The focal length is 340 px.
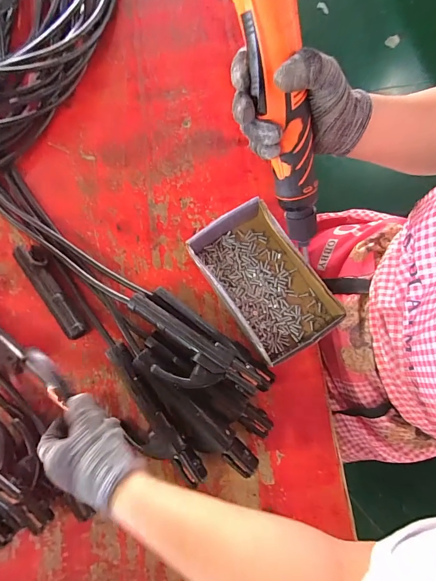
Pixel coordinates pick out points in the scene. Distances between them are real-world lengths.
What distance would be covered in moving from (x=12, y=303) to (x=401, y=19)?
1.771 meters

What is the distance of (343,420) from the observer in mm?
540

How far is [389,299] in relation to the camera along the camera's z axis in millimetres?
393

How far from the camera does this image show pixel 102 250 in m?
0.509

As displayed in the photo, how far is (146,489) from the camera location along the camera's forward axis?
300mm

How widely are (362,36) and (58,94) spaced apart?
1.411 metres

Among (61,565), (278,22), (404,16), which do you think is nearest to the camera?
(278,22)

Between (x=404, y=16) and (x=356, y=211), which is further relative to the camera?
(x=404, y=16)

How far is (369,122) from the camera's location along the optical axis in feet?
1.048

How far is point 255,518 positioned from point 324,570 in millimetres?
63

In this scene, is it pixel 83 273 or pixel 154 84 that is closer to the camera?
pixel 83 273

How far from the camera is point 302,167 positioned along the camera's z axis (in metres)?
0.310

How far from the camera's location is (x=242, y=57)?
270mm

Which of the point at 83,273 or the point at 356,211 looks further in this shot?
the point at 356,211

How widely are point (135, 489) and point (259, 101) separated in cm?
34.5

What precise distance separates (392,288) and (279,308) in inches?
5.68

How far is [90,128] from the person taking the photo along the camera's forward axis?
1.764 feet

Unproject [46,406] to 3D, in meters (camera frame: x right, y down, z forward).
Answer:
(-0.233, 0.158, 0.460)

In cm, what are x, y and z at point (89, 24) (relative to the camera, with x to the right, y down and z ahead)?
(-20.7, -42.9, 54.5)

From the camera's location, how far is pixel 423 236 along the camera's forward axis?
32.9cm

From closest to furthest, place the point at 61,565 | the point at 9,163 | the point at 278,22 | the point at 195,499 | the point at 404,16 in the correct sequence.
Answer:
the point at 278,22, the point at 195,499, the point at 61,565, the point at 9,163, the point at 404,16

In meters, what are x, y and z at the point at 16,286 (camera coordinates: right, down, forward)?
(-0.297, -0.006, 0.498)

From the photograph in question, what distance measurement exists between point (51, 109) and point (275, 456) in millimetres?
615
